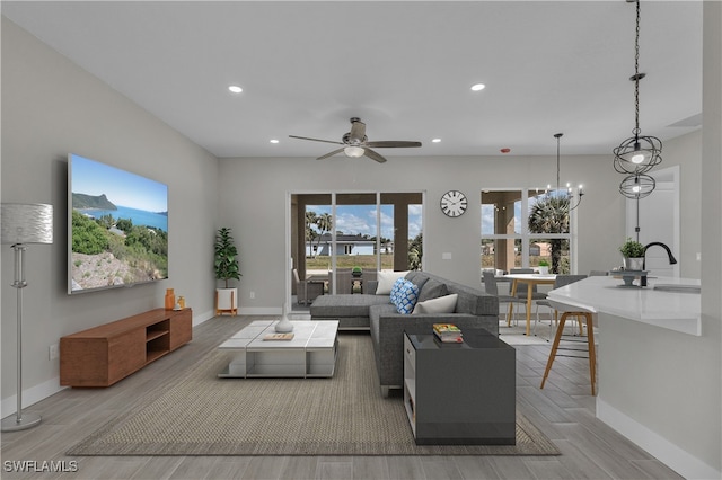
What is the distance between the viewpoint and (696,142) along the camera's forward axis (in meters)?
5.39

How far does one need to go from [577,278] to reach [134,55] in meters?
5.15

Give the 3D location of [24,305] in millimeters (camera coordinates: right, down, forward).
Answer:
(-2461, 482, 2764)

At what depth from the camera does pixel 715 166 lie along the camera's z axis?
175 cm

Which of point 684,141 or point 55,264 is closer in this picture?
point 55,264

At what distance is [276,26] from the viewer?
2.74 metres

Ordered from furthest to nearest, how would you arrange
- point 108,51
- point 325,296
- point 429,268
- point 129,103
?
point 429,268
point 325,296
point 129,103
point 108,51

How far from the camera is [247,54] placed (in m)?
3.13

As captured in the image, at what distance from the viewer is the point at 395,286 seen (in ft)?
16.0

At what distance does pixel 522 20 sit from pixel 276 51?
1879 millimetres

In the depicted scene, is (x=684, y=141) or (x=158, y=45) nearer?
(x=158, y=45)

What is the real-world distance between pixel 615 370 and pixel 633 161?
1.65m

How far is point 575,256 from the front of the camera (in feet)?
22.0

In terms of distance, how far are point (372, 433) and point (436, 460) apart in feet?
1.46

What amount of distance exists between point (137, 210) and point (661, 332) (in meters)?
4.54

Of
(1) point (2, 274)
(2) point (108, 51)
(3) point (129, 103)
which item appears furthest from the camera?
(3) point (129, 103)

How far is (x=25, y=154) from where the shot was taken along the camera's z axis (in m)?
2.80

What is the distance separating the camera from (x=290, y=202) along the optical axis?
6898mm

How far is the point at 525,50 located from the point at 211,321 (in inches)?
216

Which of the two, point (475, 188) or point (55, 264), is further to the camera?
point (475, 188)

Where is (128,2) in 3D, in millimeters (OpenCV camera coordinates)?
(-1528, -1558, 2480)

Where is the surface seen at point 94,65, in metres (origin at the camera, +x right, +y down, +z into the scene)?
(-2.36, -1.54, 3.34)

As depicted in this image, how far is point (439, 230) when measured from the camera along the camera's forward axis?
671cm
